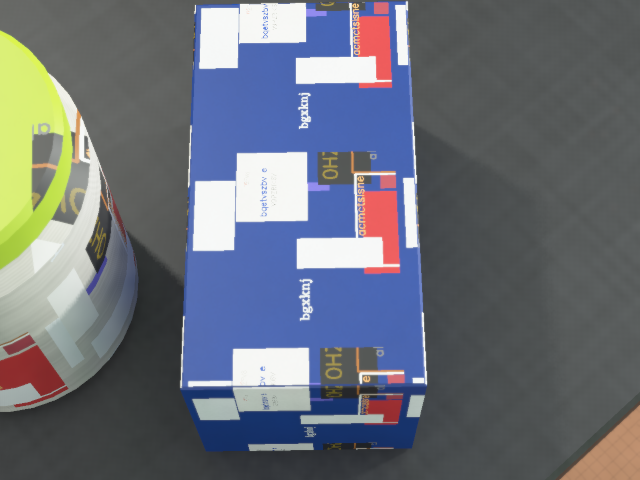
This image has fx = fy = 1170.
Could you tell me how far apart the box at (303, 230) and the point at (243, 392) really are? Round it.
About 5 cm.
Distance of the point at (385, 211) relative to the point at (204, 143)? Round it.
About 6 cm.
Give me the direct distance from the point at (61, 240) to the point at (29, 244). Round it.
About 1 cm.
